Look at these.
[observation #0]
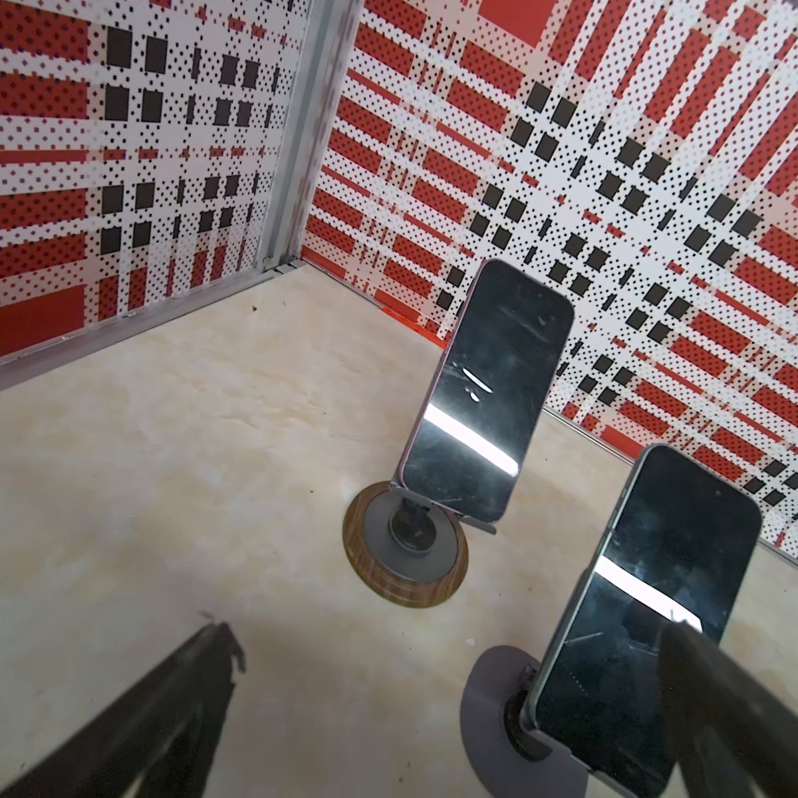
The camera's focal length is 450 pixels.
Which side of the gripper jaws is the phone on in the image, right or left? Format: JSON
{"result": "right"}
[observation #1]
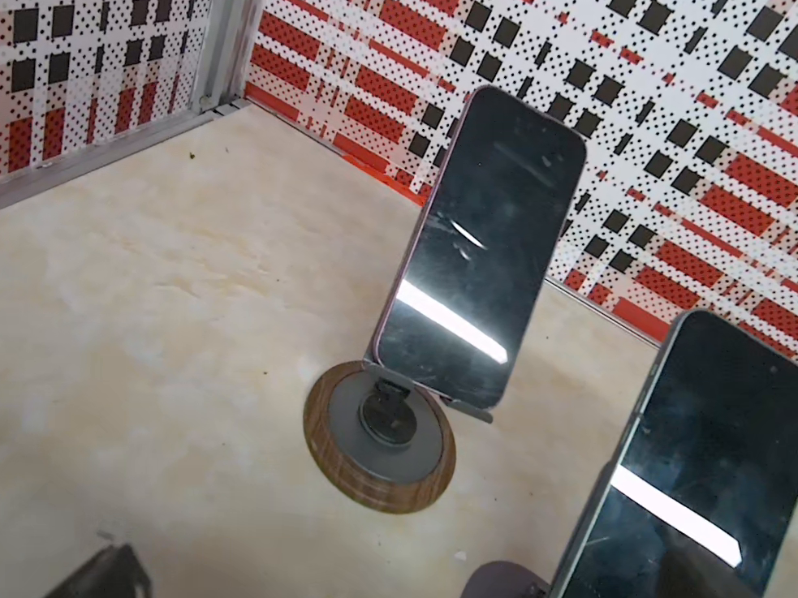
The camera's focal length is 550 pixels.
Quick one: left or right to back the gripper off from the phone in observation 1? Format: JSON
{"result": "left"}
